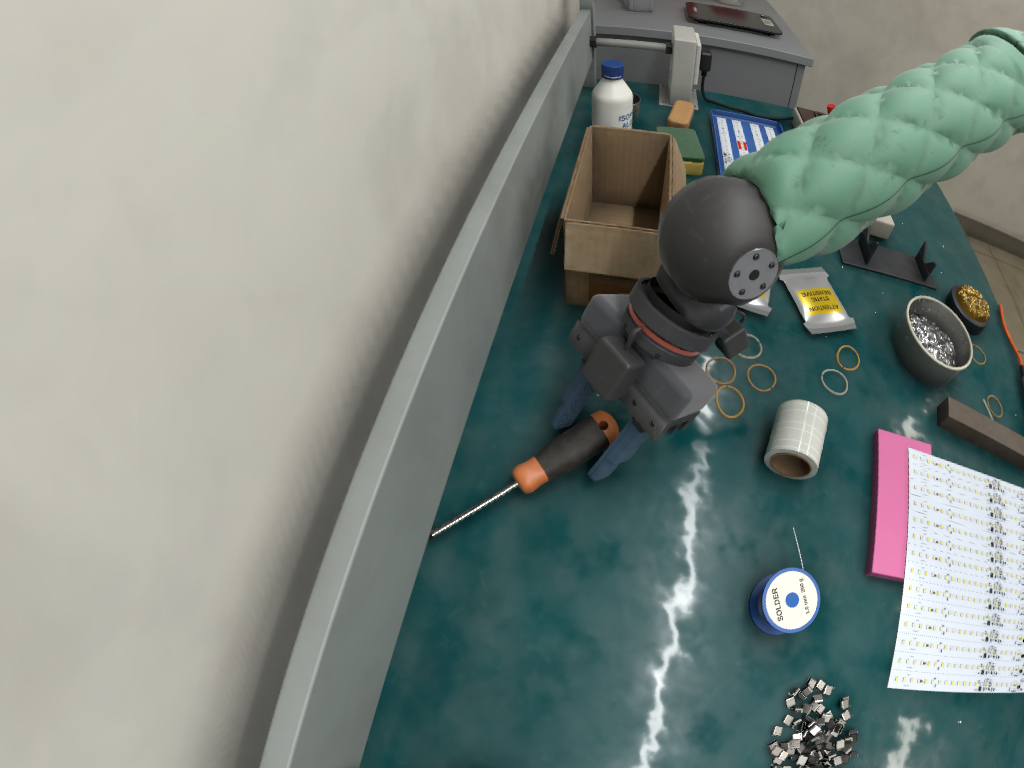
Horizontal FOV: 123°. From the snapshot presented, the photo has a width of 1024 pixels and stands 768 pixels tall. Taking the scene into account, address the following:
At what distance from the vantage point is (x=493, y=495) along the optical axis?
0.404 meters

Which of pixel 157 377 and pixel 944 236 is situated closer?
pixel 157 377

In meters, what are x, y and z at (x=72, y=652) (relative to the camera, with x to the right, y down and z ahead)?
(-0.166, 0.101, 0.104)

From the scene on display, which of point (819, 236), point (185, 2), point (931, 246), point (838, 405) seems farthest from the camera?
point (931, 246)

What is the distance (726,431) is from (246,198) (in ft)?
1.390

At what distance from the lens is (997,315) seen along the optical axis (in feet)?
1.462

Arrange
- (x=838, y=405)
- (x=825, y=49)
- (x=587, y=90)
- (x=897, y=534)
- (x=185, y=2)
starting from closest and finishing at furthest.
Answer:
(x=185, y=2) < (x=897, y=534) < (x=838, y=405) < (x=587, y=90) < (x=825, y=49)

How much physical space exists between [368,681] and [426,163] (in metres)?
0.376

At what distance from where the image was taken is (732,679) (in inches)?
12.09

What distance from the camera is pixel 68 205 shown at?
97 millimetres

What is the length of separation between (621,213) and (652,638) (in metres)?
0.498

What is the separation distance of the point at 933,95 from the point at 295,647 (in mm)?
525

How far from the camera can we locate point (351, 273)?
27.7 centimetres

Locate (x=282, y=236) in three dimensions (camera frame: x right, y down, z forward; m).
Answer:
(-0.113, -0.073, 0.209)

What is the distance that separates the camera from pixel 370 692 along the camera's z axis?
26.4 cm

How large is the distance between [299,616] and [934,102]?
550 millimetres

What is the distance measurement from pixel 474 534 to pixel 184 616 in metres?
0.263

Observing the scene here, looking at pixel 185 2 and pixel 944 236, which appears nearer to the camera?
pixel 185 2

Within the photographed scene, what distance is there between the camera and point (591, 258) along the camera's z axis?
433 mm

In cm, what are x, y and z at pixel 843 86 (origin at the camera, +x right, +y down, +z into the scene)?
(129.9, -116.6, 129.3)

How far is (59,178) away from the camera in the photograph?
3.57 inches

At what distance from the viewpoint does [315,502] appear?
274 millimetres

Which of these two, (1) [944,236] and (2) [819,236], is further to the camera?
(1) [944,236]
